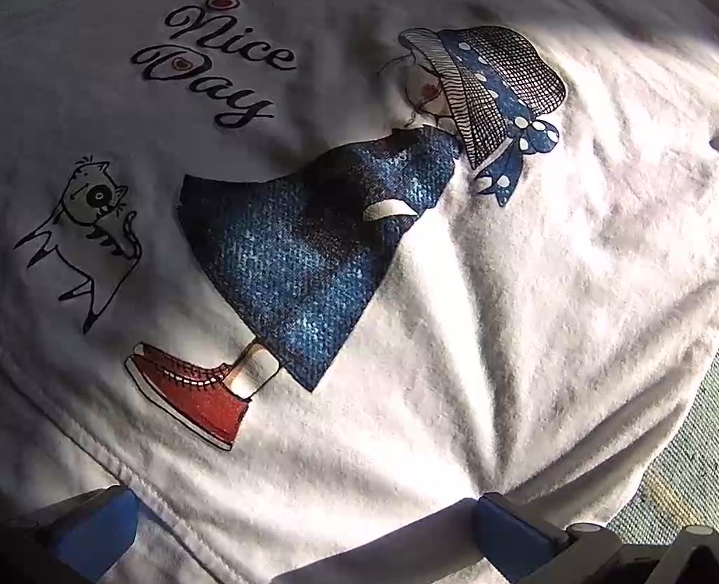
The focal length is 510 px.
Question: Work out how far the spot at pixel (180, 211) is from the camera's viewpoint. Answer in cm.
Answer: 15.4

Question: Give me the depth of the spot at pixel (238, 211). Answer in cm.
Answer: 15.5

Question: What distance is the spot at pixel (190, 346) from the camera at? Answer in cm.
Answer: 14.0

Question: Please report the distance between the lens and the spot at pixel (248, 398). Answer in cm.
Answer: 13.6

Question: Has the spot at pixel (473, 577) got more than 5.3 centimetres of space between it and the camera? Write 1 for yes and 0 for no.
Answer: 1

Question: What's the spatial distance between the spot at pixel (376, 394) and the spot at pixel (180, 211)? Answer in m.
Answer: 0.081

